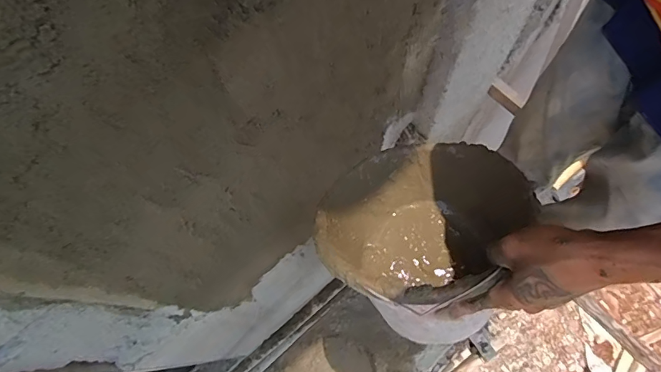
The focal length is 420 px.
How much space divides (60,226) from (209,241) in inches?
13.08

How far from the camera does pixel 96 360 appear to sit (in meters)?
1.003

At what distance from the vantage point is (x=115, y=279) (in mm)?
722

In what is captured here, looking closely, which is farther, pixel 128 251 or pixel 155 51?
pixel 128 251

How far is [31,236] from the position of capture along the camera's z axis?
51.0 cm

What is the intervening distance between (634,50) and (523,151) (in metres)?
0.283

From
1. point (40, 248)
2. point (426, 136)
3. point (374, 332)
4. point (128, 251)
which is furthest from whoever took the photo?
point (426, 136)

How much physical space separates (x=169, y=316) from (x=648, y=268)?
1.040 m

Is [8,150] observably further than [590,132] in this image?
No

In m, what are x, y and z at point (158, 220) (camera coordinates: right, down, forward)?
(-0.273, 0.054, 0.671)

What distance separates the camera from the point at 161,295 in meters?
0.898

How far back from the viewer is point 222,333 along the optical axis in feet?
5.144

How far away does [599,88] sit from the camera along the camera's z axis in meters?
0.504

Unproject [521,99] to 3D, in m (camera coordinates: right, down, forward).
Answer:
(0.650, -0.294, 1.437)

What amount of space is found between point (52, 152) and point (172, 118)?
136mm

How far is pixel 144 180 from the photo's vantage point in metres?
0.575

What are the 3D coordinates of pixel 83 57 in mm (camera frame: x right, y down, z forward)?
(-225, -117, 386)

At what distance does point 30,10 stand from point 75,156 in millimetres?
176

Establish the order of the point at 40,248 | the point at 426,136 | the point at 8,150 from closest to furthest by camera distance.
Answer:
the point at 8,150 < the point at 40,248 < the point at 426,136

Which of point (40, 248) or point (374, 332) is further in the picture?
point (374, 332)

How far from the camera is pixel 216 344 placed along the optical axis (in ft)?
5.263

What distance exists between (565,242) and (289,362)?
38.91 inches

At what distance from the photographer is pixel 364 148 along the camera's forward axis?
3.575 feet
